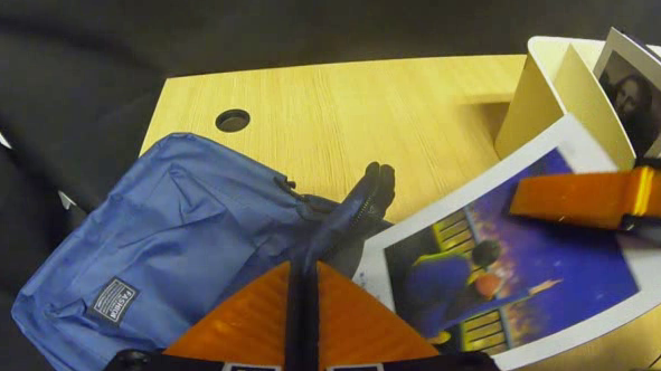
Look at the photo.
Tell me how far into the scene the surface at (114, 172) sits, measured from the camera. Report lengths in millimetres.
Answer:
The surface at (114, 172) appears at a camera distance of 721 millimetres.
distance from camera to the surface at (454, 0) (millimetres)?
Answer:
The scene depth at the surface at (454, 0) is 511 millimetres.
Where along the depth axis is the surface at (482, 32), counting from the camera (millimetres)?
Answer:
From where the picture was taken, the surface at (482, 32) is about 591 millimetres away.
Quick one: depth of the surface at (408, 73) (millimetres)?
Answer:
The scene depth at the surface at (408, 73) is 623 millimetres.
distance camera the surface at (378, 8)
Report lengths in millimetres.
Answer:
The camera's distance to the surface at (378, 8) comes out to 517 millimetres.
